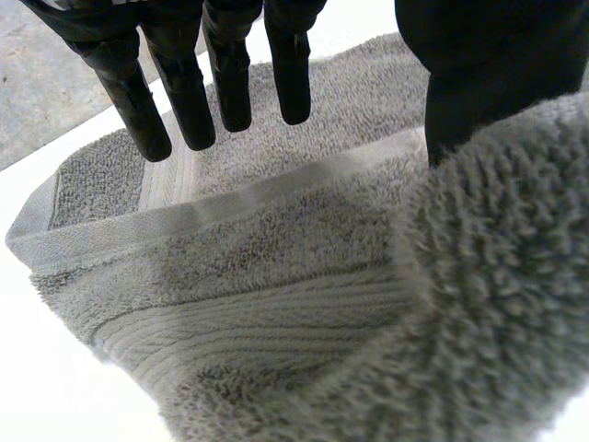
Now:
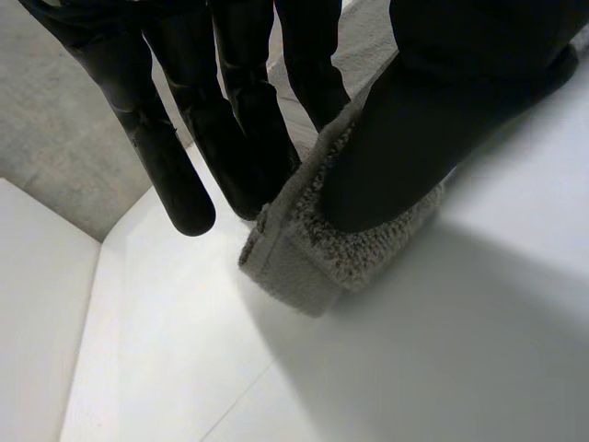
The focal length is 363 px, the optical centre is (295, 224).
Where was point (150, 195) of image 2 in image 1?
out of view
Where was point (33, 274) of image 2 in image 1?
out of view
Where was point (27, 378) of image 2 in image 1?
out of view
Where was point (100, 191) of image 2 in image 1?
out of view
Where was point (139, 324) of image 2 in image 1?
out of view
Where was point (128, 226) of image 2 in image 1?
out of view
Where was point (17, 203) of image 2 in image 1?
out of view
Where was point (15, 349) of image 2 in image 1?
out of view
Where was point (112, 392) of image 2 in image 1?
out of view
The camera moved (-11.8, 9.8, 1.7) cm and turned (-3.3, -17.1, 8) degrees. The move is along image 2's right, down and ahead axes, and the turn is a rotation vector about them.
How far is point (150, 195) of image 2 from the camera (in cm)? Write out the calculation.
Same point in image 1: out of view, so can't triangulate
Depth by eye ≈ 58.2 cm
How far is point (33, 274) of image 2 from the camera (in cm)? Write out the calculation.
Same point in image 1: out of view, so can't triangulate
Depth by eye ≈ 41.1 cm
